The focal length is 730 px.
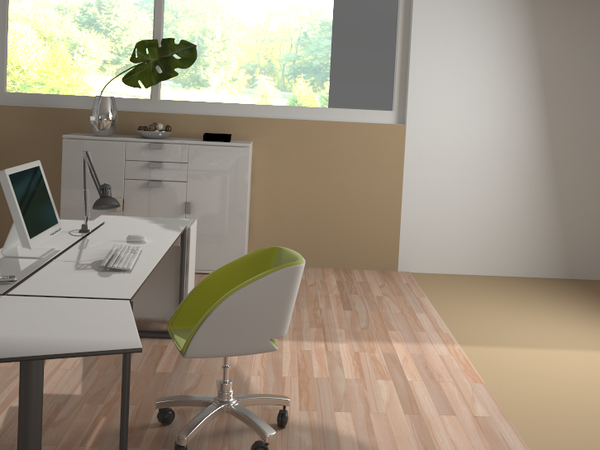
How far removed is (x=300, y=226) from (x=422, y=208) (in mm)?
1092

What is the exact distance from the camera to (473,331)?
4.99m

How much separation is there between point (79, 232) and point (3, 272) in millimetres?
903

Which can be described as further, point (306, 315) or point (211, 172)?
point (211, 172)

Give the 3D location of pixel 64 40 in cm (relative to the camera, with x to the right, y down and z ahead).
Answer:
(-206, -161, 623)

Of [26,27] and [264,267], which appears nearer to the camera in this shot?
[264,267]

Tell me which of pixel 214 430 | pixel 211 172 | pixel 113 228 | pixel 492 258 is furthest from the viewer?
pixel 492 258

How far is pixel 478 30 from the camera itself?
6.16 m

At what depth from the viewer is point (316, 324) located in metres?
4.99

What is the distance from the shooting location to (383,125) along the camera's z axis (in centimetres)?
629

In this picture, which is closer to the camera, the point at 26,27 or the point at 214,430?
the point at 214,430

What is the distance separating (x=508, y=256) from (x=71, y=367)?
397cm

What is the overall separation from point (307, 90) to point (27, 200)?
3.34m

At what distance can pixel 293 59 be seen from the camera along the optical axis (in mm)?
6290

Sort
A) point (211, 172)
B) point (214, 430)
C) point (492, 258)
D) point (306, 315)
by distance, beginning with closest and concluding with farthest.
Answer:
1. point (214, 430)
2. point (306, 315)
3. point (211, 172)
4. point (492, 258)

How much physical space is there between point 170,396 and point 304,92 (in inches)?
140

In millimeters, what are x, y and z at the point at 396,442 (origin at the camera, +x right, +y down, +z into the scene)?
(433, 962, 3401)

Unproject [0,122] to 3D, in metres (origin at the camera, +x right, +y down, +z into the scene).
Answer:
(-2.57, -0.88, 6.24)

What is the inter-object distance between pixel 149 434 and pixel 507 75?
14.4ft

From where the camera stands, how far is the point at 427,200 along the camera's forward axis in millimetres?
6425

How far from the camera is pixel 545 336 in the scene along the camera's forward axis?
16.3 feet

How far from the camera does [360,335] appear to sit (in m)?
4.80

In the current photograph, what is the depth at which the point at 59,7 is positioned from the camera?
20.3 feet
